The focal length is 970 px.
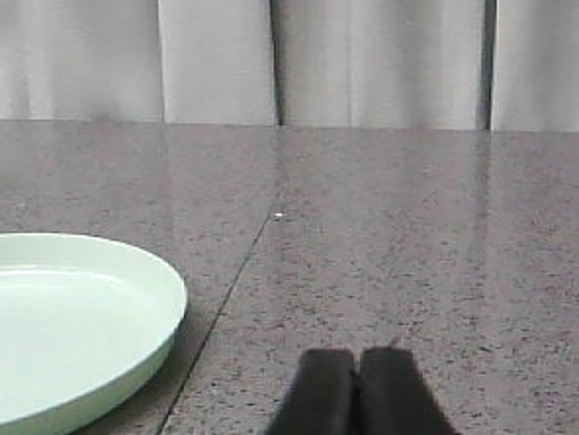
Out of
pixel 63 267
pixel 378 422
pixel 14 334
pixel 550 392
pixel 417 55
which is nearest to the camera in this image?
pixel 378 422

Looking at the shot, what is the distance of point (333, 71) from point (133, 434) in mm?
508

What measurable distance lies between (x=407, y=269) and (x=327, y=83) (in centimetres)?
34.9

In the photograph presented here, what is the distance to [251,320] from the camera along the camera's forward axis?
0.456 m

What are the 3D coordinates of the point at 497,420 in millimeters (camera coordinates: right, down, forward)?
(80, 78, 370)

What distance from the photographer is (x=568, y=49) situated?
0.778 m

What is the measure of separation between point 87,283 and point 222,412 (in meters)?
0.139

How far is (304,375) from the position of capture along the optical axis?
4.13 inches

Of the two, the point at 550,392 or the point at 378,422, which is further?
the point at 550,392

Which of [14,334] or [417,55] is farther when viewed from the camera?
[417,55]

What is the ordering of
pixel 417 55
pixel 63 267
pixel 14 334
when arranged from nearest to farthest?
pixel 14 334 → pixel 63 267 → pixel 417 55

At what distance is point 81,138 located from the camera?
771 millimetres

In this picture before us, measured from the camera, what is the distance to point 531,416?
0.372 meters

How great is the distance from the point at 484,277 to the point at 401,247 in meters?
0.057

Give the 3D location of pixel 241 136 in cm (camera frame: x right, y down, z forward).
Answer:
(-3.9, -6.6, 78.2)

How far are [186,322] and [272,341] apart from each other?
0.154ft

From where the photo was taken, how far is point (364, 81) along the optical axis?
812 mm

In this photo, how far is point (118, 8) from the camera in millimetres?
820

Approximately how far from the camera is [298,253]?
533 mm

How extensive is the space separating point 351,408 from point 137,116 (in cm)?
75.6

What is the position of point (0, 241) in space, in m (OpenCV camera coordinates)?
(-0.147, 0.012, 0.508)

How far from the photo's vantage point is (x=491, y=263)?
51.5cm
